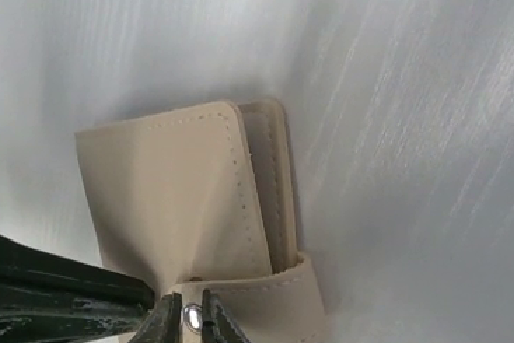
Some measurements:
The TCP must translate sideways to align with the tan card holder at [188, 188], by 0.1 centimetres to the left.
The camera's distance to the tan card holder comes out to 15.2 centimetres.
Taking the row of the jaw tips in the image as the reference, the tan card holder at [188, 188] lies above it.
